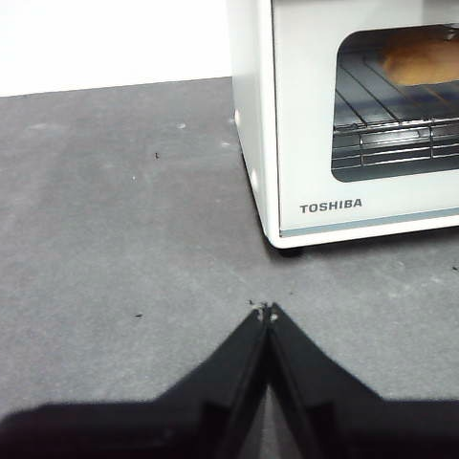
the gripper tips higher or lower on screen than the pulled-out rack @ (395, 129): lower
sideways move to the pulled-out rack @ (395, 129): 7.9 cm to the right
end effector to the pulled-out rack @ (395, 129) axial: 17.1 cm
